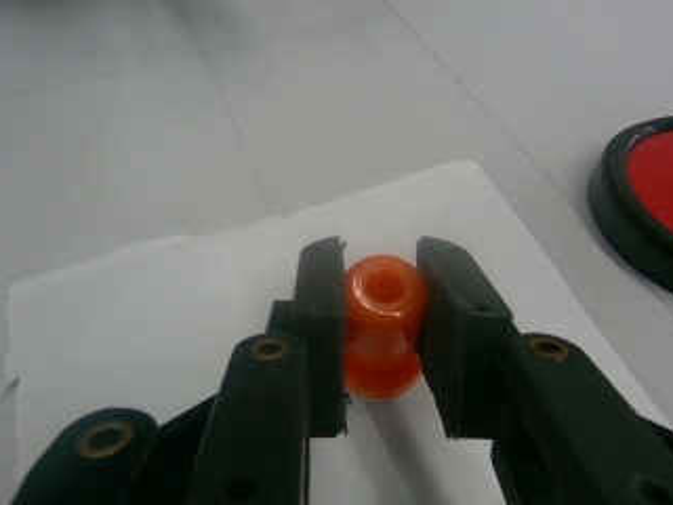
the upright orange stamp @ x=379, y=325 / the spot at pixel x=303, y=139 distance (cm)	10
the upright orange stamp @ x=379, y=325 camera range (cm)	9
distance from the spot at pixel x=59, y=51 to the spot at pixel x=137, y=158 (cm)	8
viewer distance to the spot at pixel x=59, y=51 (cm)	20
